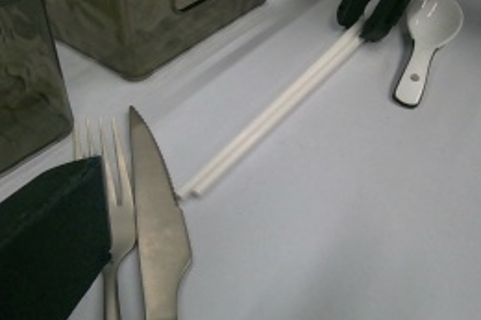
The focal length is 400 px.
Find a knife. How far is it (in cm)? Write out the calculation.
Location: (163, 239)
Endpoints: (137, 238), (185, 234)
Apparent size = sqrt((185 - 137)**2 + (238 - 234)**2) = 48 px
Physical size ~ 2.0 cm
Depth = focal length * physical size / apparent size = 400 * 2.0 / 48 = 16.7 cm
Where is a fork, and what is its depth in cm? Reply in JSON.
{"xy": [119, 202], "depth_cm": 18.1}
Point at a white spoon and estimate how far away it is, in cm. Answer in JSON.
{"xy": [435, 17], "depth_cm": 30.8}
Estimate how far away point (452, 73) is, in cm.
29.0
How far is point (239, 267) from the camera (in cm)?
16.7
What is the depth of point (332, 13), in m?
0.327
